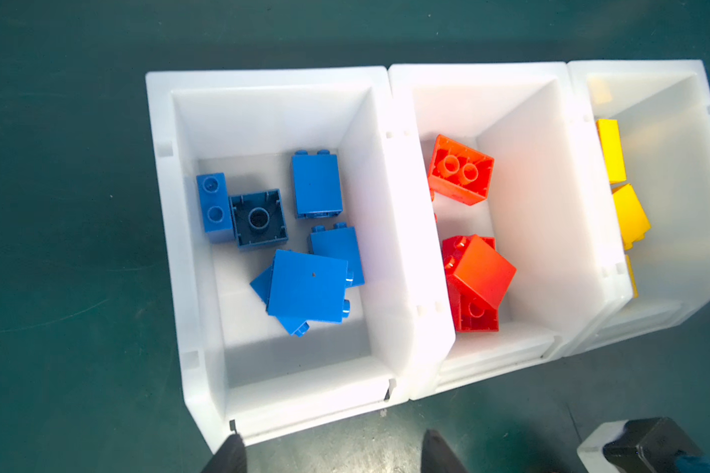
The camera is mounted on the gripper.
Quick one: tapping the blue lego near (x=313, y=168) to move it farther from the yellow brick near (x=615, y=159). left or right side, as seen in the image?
Right
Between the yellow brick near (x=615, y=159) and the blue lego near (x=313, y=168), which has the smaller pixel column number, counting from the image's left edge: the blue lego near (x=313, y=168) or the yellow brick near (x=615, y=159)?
The blue lego
